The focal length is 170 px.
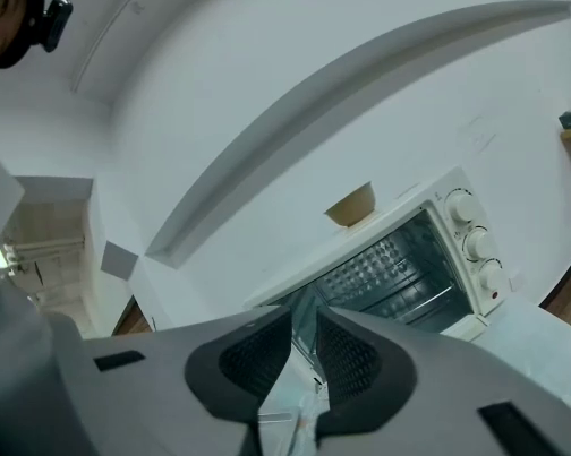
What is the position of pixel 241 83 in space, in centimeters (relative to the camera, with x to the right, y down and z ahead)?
(-17.6, -53.1, 51.4)

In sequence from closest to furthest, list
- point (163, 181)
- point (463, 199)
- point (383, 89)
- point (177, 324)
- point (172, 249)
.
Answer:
1. point (463, 199)
2. point (383, 89)
3. point (163, 181)
4. point (177, 324)
5. point (172, 249)

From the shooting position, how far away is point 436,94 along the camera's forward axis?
39.0cm

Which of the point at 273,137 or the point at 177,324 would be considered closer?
the point at 273,137

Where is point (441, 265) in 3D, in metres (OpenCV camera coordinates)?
(0.268, 0.069, 0.225)

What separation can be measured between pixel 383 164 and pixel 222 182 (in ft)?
2.15

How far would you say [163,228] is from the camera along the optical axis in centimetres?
75.5

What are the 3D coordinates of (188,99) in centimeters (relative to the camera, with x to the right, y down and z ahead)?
(-45.6, -57.5, 62.1)

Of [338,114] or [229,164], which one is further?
[229,164]

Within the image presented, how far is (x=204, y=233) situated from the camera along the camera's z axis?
2.723ft

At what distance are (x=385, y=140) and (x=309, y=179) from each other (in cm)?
30.9

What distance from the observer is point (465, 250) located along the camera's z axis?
162 mm

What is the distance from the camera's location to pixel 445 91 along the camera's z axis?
1.217ft

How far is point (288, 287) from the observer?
0.850ft

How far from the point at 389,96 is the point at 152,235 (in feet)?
4.00

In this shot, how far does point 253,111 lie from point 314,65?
25.3cm

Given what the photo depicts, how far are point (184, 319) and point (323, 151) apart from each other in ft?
3.56

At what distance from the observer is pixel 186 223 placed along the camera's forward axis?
0.86 metres

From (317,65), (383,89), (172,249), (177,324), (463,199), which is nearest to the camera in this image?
(463,199)

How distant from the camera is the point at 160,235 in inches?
31.23

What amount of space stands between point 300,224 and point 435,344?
1.973ft

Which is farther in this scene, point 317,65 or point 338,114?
point 338,114

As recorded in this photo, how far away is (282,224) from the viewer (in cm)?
67.1
